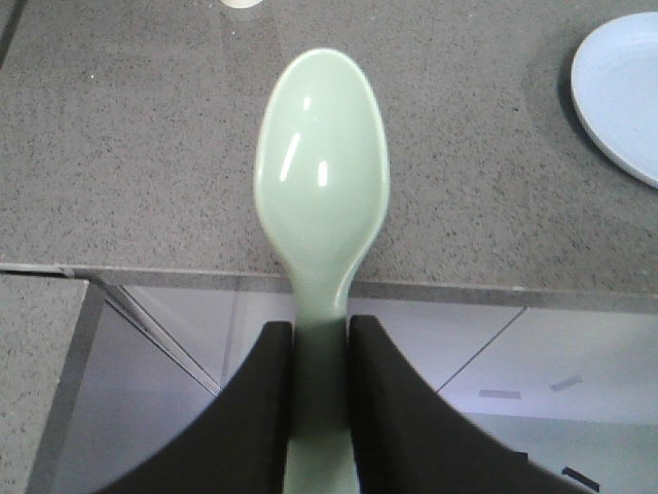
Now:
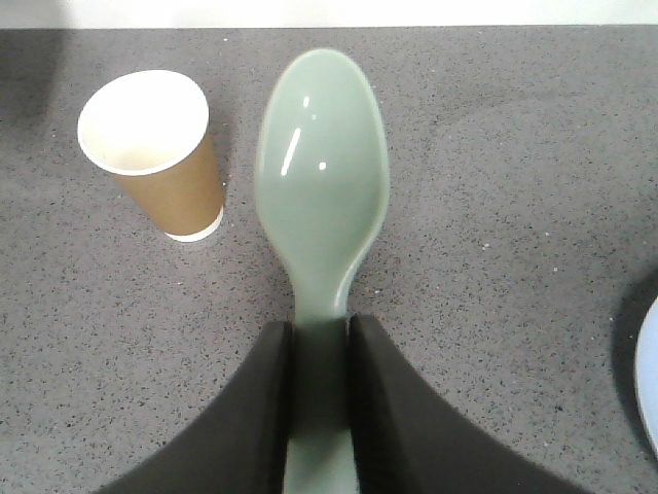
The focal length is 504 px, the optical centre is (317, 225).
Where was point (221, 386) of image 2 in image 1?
[266, 90]
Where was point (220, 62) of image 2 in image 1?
out of view
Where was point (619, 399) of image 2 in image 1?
[560, 100]
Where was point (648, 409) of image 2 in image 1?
[578, 95]
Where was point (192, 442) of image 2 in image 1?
on the gripper
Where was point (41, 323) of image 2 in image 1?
[132, 52]
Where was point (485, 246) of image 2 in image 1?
[469, 15]
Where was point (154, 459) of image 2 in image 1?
on the gripper
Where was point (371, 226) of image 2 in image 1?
moved
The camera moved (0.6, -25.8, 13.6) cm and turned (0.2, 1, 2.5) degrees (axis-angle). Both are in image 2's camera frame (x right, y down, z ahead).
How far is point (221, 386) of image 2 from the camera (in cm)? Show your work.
Match in image 1: (266, 90)
Lens distortion: small
Corrected for the turn = (266, 90) rotated by (-0.2, -1, -2.5) degrees = (251, 94)
Parallax in y = 94 - 386 = -292 px
Pixels from centre = 94 - 225 = -131 px
Depth = (focal length × move down - pixels from centre × move ahead) / parallax = (504 × (-25.8) - (-131) × 13.6) / (-292) = (-13003.2 - (-1781.6)) / (-292) = -11221.6 / (-292) = 38.4 cm
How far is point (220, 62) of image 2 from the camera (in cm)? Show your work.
Match in image 1: out of view, so can't triangulate
Depth by eye ≈ 55.7 cm
